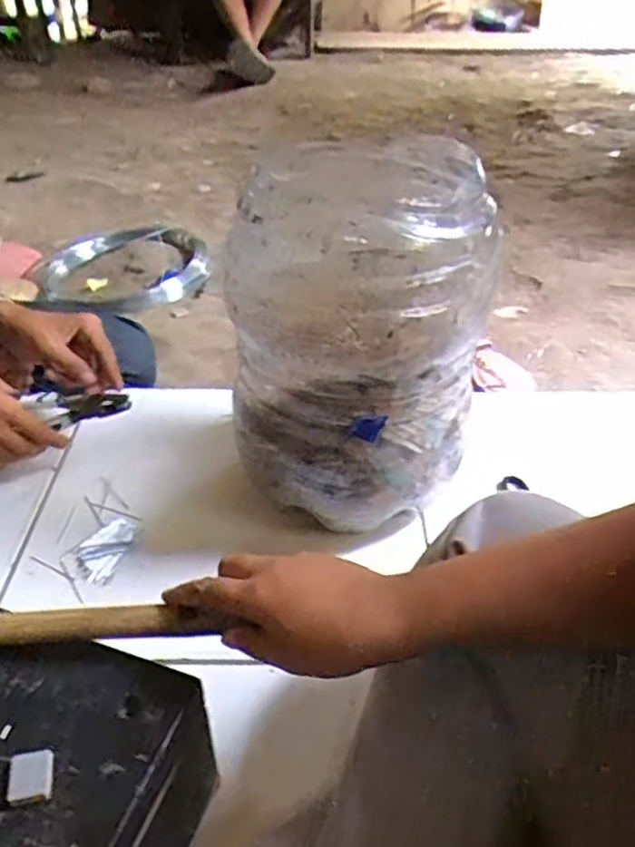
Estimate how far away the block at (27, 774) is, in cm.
36.5
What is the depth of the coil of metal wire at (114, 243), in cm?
133.2
